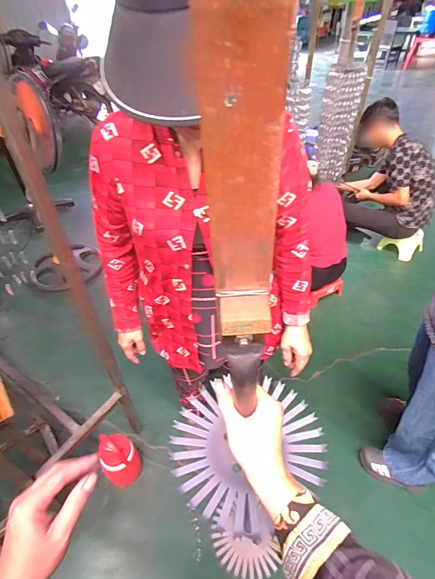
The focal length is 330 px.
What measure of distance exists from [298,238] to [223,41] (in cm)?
62.9

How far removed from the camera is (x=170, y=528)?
1289 mm

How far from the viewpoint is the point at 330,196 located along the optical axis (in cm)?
172.4

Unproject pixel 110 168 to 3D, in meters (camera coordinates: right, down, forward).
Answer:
(-0.208, -0.236, 0.644)

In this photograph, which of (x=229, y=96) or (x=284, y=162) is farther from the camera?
(x=284, y=162)

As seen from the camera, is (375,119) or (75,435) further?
(375,119)

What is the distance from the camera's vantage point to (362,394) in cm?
158.7

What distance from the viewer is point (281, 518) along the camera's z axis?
32.3 cm

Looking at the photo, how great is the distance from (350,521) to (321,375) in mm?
633

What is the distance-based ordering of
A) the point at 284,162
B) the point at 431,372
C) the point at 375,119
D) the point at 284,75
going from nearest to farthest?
the point at 284,75
the point at 284,162
the point at 431,372
the point at 375,119

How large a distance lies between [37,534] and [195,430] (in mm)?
220

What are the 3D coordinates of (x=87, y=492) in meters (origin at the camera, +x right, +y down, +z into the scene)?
(-0.143, 0.224, 0.363)

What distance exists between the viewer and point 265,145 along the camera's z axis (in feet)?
0.532

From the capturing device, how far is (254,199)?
0.184 meters

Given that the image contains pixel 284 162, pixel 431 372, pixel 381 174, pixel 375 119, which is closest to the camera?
pixel 284 162

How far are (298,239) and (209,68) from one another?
624mm

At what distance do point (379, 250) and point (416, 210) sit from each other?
1.422ft

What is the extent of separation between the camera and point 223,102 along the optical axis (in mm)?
148

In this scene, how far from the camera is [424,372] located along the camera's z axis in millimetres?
947

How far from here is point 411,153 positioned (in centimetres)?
202.5

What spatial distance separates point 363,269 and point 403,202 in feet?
1.695

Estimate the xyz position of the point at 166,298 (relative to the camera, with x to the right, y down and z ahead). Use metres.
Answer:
(-0.115, 0.021, 0.747)

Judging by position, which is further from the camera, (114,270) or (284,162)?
(114,270)
